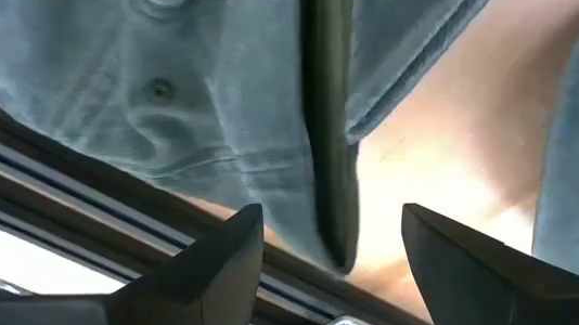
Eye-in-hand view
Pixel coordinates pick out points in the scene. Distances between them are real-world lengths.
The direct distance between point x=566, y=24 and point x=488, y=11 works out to 0.026 m.
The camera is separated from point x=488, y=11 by 0.115 m.
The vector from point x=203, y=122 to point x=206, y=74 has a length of 0.023 m.
